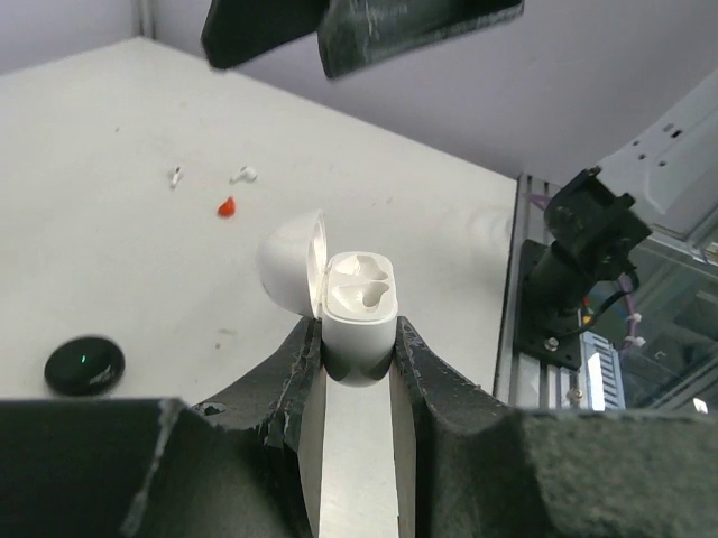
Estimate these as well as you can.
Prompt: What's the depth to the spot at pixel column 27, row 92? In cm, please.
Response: 55.8 cm

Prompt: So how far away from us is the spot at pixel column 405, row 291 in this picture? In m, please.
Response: 0.461 m

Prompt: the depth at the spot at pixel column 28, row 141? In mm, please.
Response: 487 mm

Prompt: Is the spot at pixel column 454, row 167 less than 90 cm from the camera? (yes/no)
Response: Yes

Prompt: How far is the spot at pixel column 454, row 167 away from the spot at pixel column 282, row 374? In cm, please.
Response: 65.0 cm

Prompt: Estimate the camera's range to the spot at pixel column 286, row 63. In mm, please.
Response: 751 mm

